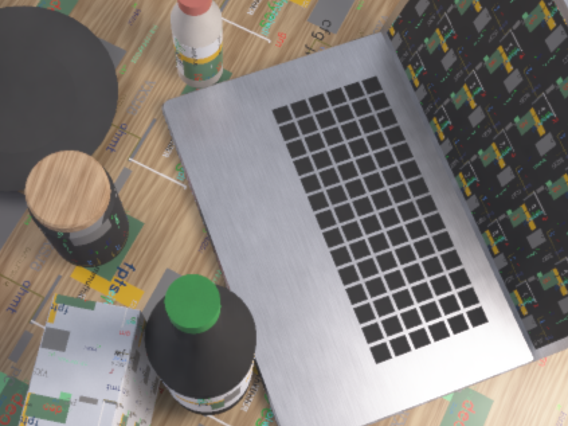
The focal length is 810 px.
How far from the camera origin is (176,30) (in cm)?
72.1

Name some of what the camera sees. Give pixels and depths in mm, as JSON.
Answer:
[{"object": "bottle", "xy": [202, 344], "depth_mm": 480}, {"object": "plate", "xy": [12, 94], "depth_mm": 789}, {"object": "jar", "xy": [77, 208], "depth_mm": 636}]

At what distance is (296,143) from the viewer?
2.562ft

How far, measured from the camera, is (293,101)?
2.611 feet

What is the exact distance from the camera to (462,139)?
2.448ft

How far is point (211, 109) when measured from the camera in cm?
78.8

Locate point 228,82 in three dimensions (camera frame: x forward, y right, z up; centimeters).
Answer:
(79.8, -5.5, 12.8)

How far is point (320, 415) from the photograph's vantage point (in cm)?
70.2

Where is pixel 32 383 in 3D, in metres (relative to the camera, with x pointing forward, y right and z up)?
(0.507, -0.160, -0.109)

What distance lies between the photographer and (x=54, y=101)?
790 millimetres

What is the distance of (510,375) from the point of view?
735 millimetres

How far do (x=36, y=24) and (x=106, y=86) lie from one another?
101mm
